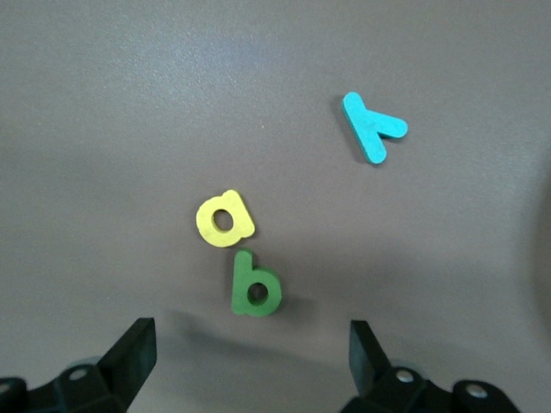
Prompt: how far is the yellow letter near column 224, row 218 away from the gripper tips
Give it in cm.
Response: Looks like 5.6 cm.

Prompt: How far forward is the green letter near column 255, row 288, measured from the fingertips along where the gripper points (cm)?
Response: Approximately 0.9 cm.

